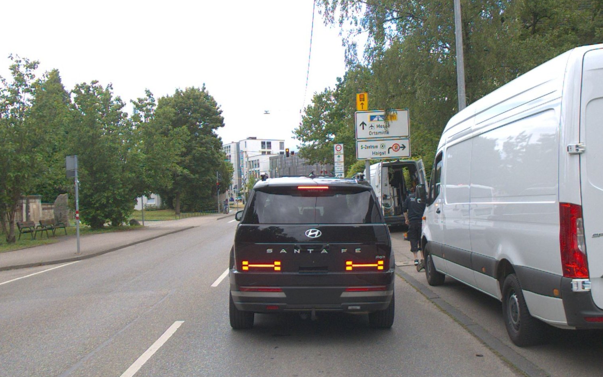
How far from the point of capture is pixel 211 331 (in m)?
7.57

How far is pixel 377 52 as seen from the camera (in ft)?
76.6

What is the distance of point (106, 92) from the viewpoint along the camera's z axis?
36525 millimetres

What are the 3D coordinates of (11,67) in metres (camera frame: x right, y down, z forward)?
(-10.15, -4.03, 22.91)

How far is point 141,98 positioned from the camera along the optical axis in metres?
36.4

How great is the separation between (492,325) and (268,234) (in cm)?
281

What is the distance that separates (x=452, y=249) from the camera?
9.13m

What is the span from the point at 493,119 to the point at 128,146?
1137 inches

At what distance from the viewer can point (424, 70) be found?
21.2 m

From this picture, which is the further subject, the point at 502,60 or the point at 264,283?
the point at 502,60

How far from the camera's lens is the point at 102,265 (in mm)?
16947

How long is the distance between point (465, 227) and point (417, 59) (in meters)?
14.0

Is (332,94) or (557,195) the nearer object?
(557,195)

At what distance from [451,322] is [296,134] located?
5653 cm

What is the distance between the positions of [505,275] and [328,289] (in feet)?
6.29

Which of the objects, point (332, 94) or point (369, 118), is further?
point (332, 94)

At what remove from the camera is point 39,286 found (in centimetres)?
1278

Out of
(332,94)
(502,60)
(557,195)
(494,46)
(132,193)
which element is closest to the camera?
(557,195)

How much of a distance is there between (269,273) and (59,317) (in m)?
3.72

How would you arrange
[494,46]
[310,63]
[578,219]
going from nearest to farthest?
1. [578,219]
2. [494,46]
3. [310,63]

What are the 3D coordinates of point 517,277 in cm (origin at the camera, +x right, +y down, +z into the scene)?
(215, 84, 639)

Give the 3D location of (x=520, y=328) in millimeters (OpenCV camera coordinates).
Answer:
(2238, 1366, 6558)

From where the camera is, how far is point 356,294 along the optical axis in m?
6.65
